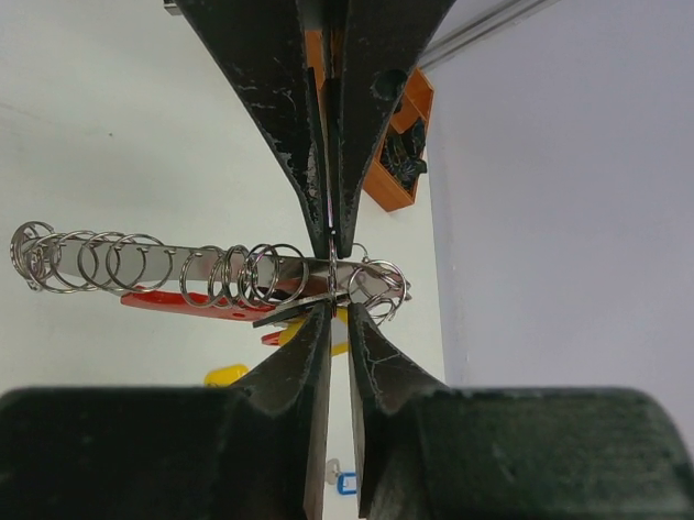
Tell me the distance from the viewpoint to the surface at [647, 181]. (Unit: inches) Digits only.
22.1

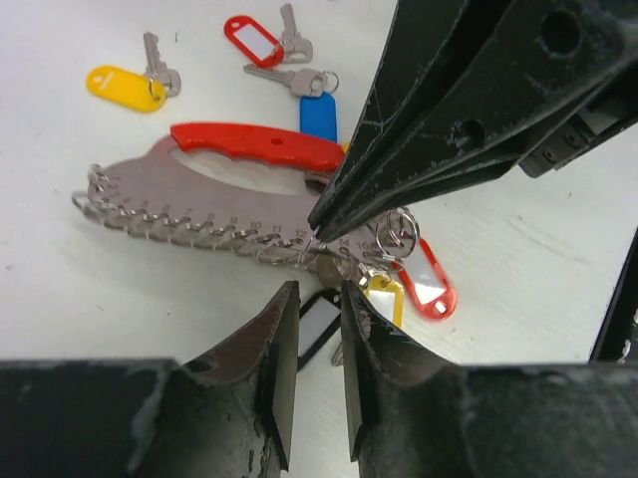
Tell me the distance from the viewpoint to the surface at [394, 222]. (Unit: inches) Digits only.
7.2

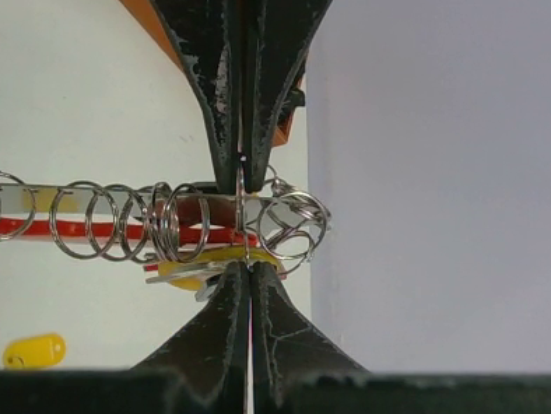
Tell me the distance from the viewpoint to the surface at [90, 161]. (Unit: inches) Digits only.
17.6

